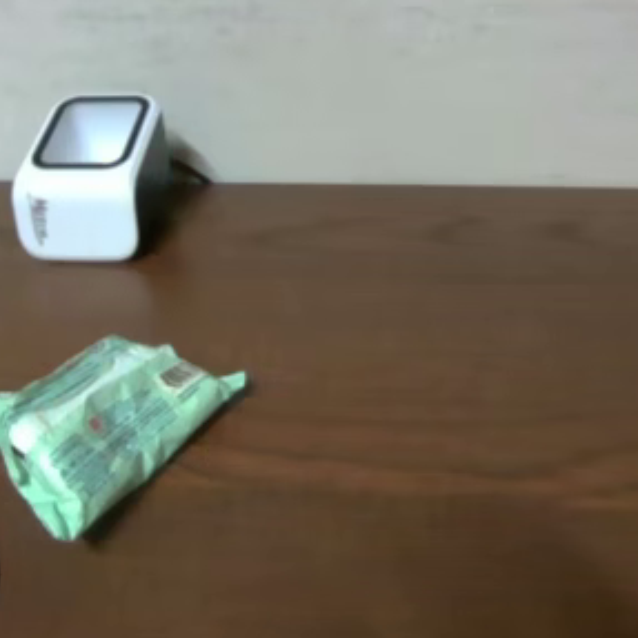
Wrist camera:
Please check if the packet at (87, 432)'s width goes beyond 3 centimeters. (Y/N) Y
